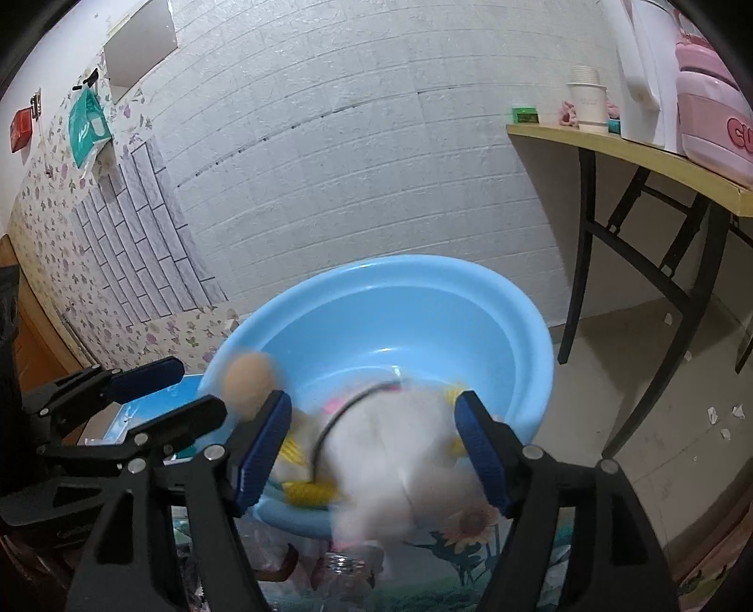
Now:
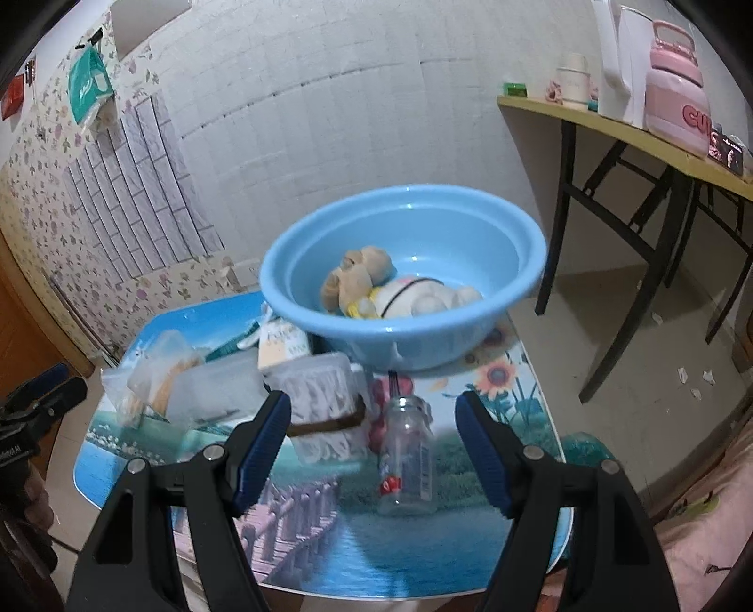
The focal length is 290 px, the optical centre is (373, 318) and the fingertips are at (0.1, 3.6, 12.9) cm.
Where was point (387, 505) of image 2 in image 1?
out of view
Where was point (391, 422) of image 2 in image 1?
[326, 578]
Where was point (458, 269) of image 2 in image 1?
[448, 364]
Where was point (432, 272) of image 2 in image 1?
[417, 366]
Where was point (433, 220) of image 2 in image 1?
[419, 301]
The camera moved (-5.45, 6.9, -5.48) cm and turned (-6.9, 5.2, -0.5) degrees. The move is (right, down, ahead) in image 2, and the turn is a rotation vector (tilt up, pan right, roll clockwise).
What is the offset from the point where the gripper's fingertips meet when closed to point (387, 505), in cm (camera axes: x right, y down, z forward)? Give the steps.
Same point in image 1: out of view, so can't triangulate
Depth by eye ≈ 14.3 cm
Right of the camera ≈ 0.8 cm
Down from the camera ≈ 10.9 cm
Offset = (right, down, depth) − fingertips = (0.8, 10.9, 14.3) − (0.1, 3.6, 12.9) = (0.7, 7.3, 1.4) cm
Between the fingers? no
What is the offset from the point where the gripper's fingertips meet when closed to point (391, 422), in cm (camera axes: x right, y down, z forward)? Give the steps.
Same point in image 1: (326, 578)
Lens distortion: too large to triangulate
Depth by eye ≈ 18.6 cm
Right of the camera ≈ 1.2 cm
Down from the camera ≈ 7.0 cm
Offset = (right, down, depth) − fingertips = (1.2, 7.0, 18.6) − (0.1, 3.6, 12.9) = (1.1, 3.4, 5.7) cm
Between the fingers? no
